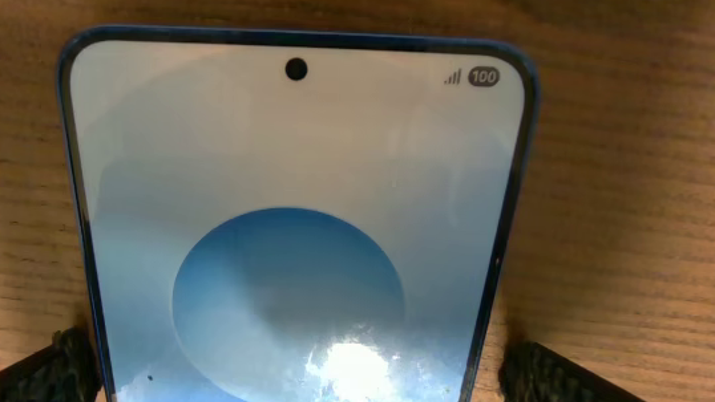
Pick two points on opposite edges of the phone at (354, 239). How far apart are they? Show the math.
True span ≈ 7.5 cm
Endpoints: (83, 239), (505, 239)
Span in the image = 505 - 83 = 422 px
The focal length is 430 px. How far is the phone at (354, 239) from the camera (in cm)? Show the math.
Depth = focal length · true span / span in the image = 430 · 7.5 / 422 = 7.6 cm
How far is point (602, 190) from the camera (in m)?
0.08
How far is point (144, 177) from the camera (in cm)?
7.2
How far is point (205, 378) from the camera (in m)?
0.09
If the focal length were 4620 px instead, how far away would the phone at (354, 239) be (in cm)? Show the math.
Depth = focal length · true span / span in the image = 4620 · 7.5 / 422 = 82.1 cm
